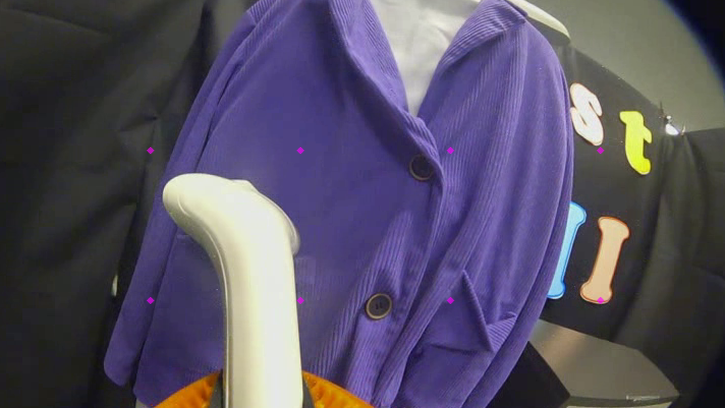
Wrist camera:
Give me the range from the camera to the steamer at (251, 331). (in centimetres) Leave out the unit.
11.1
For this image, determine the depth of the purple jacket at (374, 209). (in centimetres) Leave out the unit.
24.9
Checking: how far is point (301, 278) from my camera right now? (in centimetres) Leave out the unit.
24.3
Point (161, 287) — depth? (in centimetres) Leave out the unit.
23.1
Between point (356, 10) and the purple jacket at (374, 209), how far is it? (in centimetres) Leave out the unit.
19.4
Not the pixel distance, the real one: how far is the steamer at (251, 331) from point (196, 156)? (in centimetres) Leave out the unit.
20.0
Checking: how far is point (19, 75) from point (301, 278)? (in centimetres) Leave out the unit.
63.3
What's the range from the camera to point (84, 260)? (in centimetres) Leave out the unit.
53.9
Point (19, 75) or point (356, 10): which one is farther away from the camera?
point (19, 75)
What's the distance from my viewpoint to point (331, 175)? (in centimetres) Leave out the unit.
25.1
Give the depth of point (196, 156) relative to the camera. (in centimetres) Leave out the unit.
25.2
